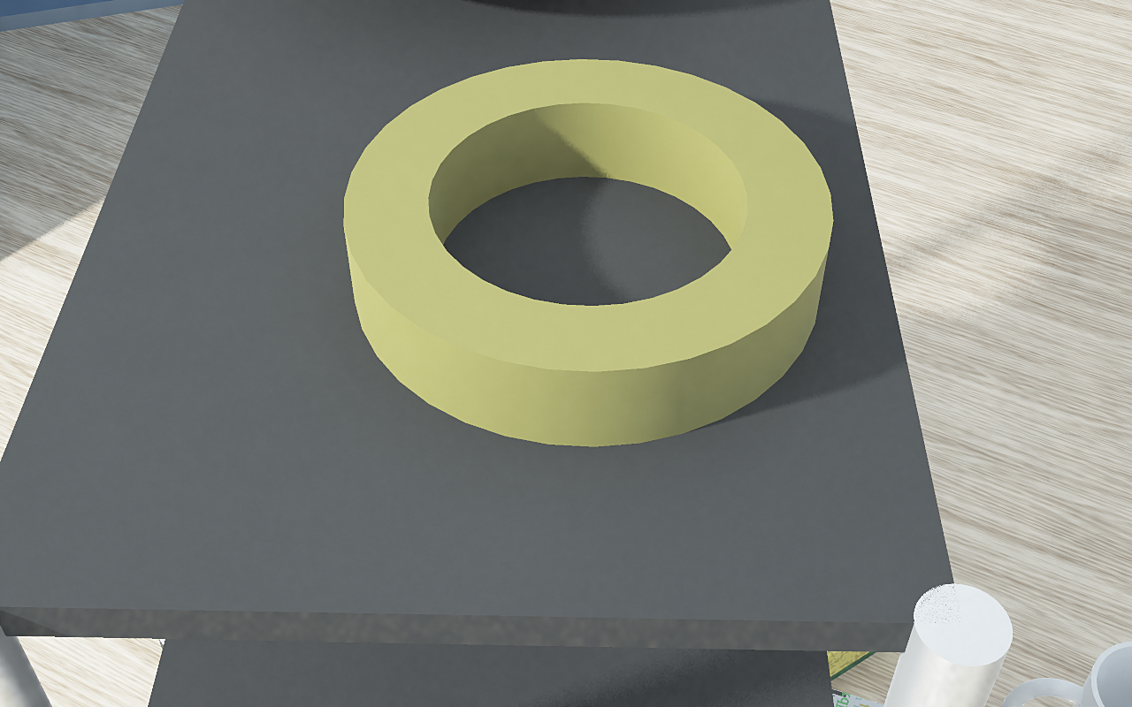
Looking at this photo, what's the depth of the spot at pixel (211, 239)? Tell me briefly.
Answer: Looks like 36 cm.
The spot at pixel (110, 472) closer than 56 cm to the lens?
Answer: yes
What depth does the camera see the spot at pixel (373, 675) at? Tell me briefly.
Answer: Somewhere near 42 cm.
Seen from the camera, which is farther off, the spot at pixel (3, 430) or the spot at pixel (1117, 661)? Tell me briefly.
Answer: Probably the spot at pixel (3, 430).
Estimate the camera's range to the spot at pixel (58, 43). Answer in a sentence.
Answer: It's about 139 cm away.
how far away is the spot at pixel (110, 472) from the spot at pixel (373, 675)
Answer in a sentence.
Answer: They're about 14 cm apart.
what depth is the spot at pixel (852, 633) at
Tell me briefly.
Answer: Close to 28 cm.
